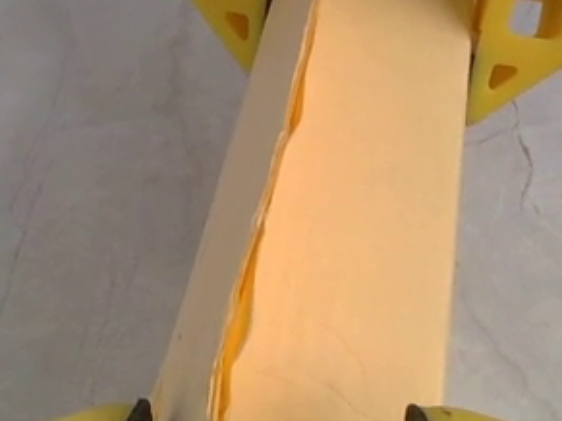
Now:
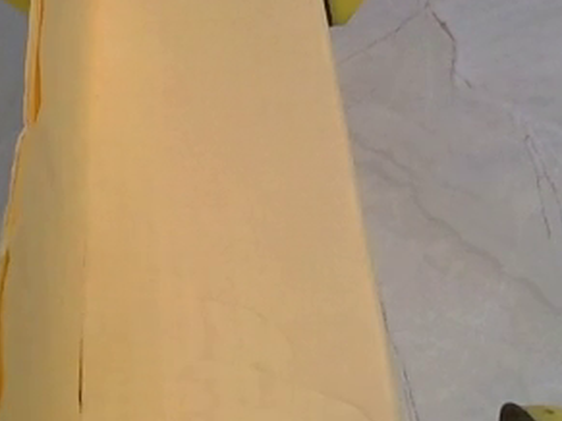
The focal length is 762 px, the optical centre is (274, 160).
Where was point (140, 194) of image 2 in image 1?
[317, 224]
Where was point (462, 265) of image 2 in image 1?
[493, 371]
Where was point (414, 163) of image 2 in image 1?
[470, 265]
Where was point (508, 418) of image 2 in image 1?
on the gripper
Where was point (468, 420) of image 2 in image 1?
out of view
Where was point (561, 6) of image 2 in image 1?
out of view
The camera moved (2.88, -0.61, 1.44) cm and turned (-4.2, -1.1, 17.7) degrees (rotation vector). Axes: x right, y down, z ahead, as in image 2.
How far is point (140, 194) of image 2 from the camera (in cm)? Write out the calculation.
Same point in image 1: (317, 224)
Lens distortion: small
Corrected for the turn = (317, 224) rotated by (4.2, 1.1, -17.7) degrees = (340, 151)
Disparity in x = 340 − 140 = 200 px
Pixels from centre = 340 − 274 = 66 px
Depth = (focal length × move right − pixels from centre × move ahead) ÷ disparity = (762 × 2.88 − 66 × 1.44) ÷ 200 = (2194.56 − 95.04) ÷ 200 = 2099.52 ÷ 200 = 10.5 cm
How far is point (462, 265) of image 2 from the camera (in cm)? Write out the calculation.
Same point in image 1: (493, 371)
Lens distortion: small
Corrected for the turn = (493, 371) rotated by (4.2, 1.1, -17.7) degrees = (551, 236)
Disparity in x = 551 − 462 = 89 px
Pixels from centre = 551 − 274 = 277 px
Depth = (focal length × move right − pixels from centre × move ahead) ÷ disparity = (762 × 2.88 − 277 × 1.44) ÷ 89 = (2194.56 − 398.88) ÷ 89 = 1795.68 ÷ 89 = 20.2 cm
